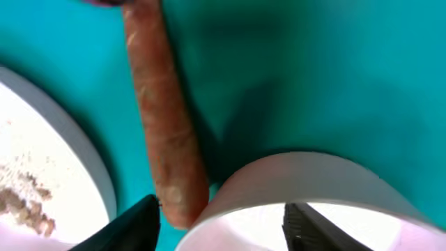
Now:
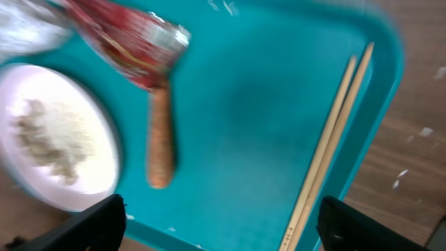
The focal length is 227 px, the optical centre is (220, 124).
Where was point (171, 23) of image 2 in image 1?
out of view
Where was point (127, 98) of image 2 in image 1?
[85, 70]
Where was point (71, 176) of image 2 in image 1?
[45, 220]
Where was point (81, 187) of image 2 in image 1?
[64, 234]
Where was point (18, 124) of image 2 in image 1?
out of view
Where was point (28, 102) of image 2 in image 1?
out of view
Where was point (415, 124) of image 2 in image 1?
out of view
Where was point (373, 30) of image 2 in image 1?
out of view
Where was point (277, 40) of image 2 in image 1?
out of view
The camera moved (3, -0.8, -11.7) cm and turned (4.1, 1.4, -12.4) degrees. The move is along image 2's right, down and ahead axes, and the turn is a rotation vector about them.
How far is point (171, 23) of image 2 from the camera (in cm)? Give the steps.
Same point in image 1: out of view, so can't triangulate
Depth ≈ 20.2 cm
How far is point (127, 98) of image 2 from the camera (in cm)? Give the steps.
Same point in image 1: (85, 70)
Lens distortion: small
Corrected for the turn = (85, 70) rotated by (-4.1, -1.4, 12.4) degrees = (93, 58)
Shift in y = 58 - 98 = -40 px
Pixels from centre = 58 - 124 = -66 px
Depth = (focal length · move down - pixels from centre · move ahead) / shift = (227 · (-0.8) - (-66) · (-11.7)) / (-40) = (-181.6 - 772.2) / (-40) = -953.8 / (-40) = 23.8 cm
